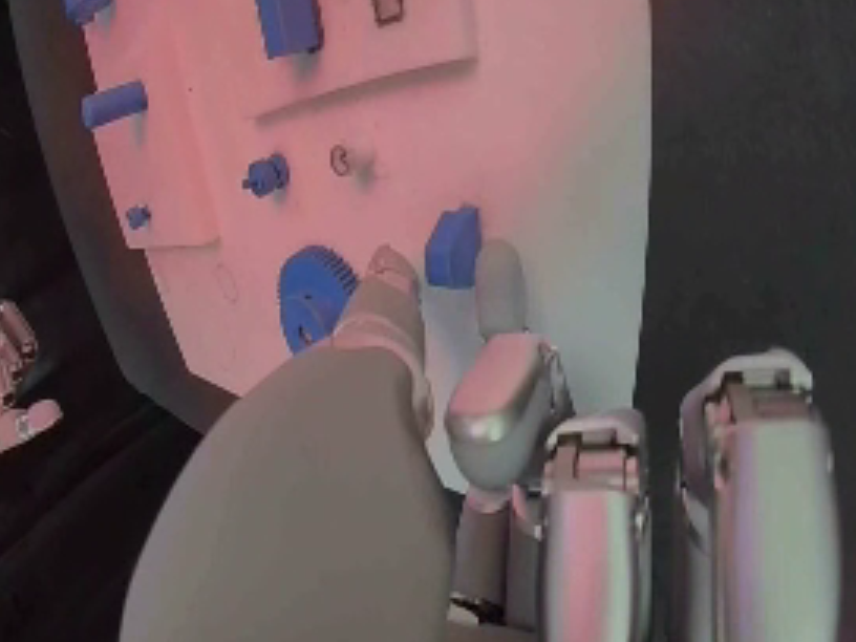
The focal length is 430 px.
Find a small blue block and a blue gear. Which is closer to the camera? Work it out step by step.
Small blue block: at (454, 247), depth ~ 13.5 cm
Blue gear: at (316, 284), depth ~ 19.4 cm
Depths: 13.5 < 19.4
Closer to the camera: small blue block
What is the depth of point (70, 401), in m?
0.897
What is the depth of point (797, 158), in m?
0.086
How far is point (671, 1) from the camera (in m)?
0.087
